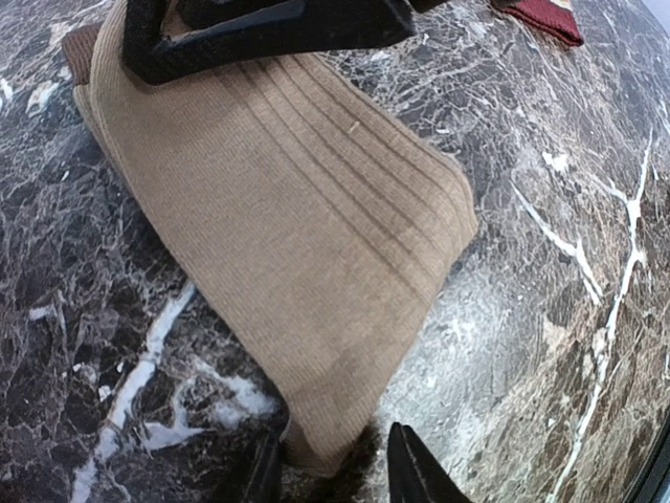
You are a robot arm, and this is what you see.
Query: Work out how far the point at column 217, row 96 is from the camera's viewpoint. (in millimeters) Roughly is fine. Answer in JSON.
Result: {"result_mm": 106}
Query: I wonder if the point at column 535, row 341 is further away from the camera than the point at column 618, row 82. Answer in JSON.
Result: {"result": false}
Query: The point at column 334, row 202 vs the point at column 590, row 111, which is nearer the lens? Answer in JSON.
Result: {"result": "point at column 334, row 202"}
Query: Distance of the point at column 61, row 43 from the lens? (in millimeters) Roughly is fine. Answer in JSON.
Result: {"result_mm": 105}
